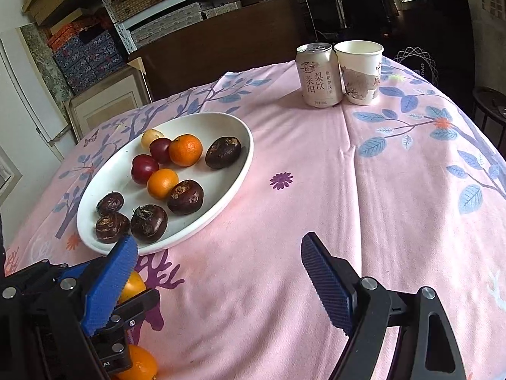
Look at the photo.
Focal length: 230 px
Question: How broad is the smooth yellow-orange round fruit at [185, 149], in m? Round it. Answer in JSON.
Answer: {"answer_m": 0.04}

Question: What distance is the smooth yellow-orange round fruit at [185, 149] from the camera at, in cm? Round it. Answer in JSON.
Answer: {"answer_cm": 30}

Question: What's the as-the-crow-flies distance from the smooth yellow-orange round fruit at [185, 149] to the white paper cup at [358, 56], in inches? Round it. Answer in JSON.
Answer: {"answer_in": 10}

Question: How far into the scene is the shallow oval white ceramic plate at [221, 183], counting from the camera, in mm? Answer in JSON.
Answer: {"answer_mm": 266}

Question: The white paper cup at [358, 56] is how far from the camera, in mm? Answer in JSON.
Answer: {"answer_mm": 234}

